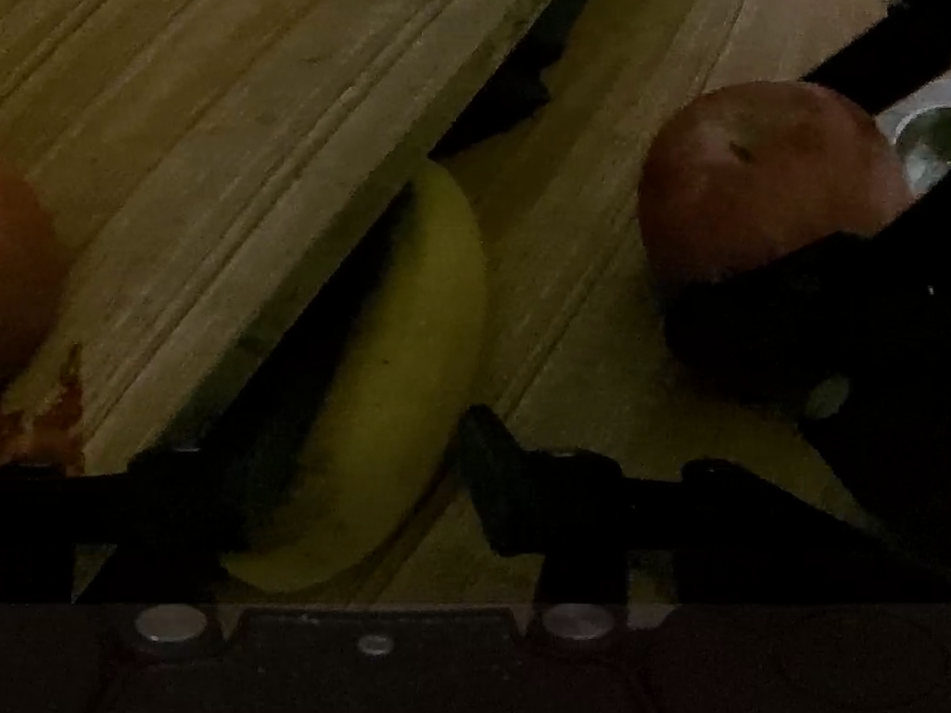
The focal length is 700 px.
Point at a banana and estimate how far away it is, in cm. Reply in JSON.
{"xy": [375, 443], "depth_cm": 15.0}
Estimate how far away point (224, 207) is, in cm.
14.8
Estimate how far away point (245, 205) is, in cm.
14.6
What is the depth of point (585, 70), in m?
0.223
